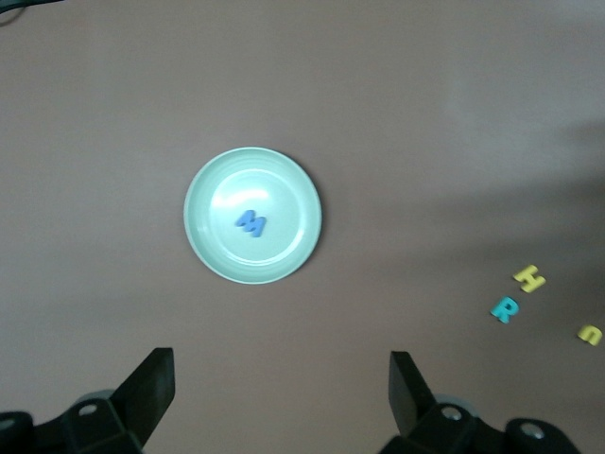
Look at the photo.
Estimate depth: the mint green plate @ 284,189. Give it in cm.
=> 54.3cm
Report the point-to-point distance between the mint green plate @ 284,189 and point 55,186. Give it in cm.
=> 36.7cm
Now find how far point 590,316 is from point 475,289. Give it in cm.
=> 17.0cm
Give me the depth of point 475,289. Give it in cm.
=> 54.4cm
What's the distance to point 55,186 from the camera position in cm?
=> 57.7cm
What's farther from the viewpoint: point 590,316 or point 406,380?
=> Point 590,316
the depth at point 56,43 in cm?
=> 55.4cm
How far is point 309,424 from me, looking through this camera in cm?
=> 58.5cm
